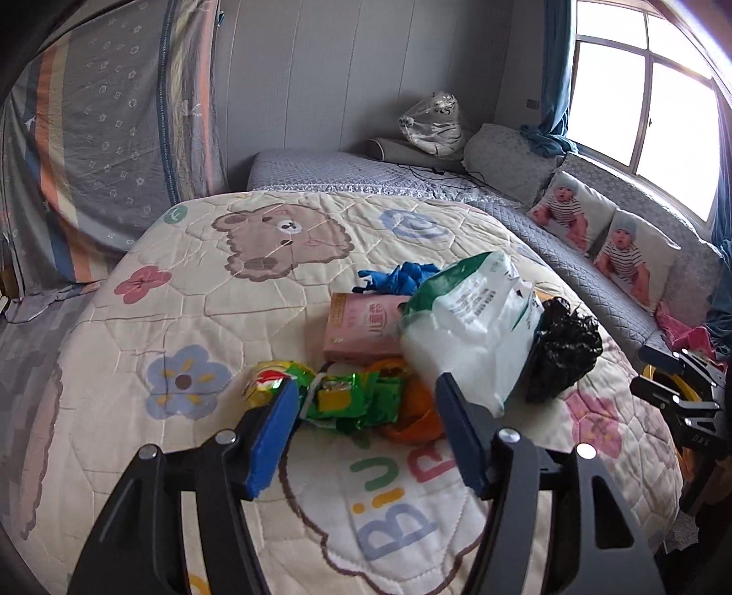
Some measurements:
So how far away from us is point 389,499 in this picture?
0.143 meters
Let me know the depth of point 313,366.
0.221 meters
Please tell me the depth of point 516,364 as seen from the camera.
0.172 meters
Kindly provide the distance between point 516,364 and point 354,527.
0.148 meters
